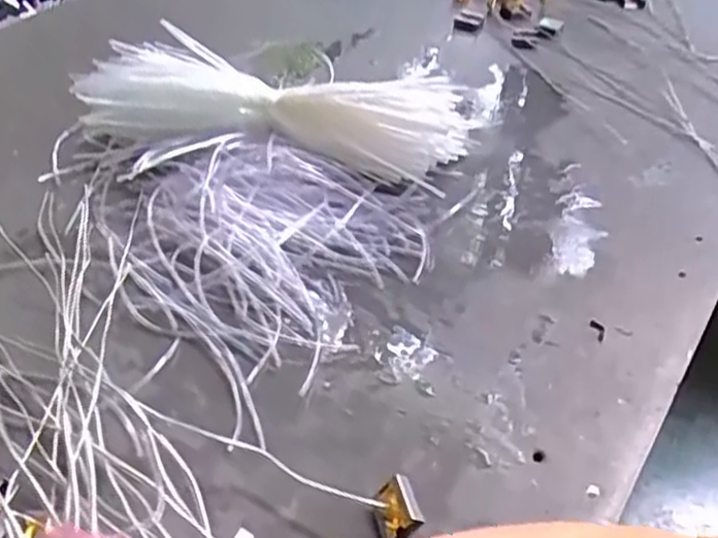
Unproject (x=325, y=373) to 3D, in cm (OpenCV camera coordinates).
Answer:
(-2.7, 8.4, 63.2)

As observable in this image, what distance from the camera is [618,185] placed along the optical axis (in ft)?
2.733

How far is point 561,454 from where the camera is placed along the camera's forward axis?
1.926ft

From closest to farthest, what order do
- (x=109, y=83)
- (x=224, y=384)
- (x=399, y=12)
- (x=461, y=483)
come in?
(x=461, y=483) < (x=224, y=384) < (x=109, y=83) < (x=399, y=12)

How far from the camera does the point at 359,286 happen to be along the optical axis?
71.2 cm

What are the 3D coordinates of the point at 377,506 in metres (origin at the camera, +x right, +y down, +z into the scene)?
(0.012, 0.159, 0.526)

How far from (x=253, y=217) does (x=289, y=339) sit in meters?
0.145

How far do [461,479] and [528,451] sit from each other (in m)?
0.058

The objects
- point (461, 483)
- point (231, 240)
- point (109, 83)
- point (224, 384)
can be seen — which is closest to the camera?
point (461, 483)

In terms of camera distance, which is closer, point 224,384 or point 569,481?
point 569,481

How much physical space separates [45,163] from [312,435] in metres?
0.471

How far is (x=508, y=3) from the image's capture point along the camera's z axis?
1135 mm

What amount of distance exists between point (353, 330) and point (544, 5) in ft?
2.344

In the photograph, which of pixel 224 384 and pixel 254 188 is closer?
pixel 224 384

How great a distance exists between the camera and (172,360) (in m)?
0.645

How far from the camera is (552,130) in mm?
914

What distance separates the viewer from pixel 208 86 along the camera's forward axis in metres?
0.851

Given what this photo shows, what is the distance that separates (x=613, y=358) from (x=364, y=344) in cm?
20.9

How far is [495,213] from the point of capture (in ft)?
2.595

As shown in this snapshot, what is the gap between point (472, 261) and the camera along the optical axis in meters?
0.729

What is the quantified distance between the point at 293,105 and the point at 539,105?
39.3cm

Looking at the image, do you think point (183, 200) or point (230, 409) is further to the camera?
point (183, 200)

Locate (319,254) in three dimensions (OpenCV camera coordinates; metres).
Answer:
(-0.037, -0.014, 0.728)
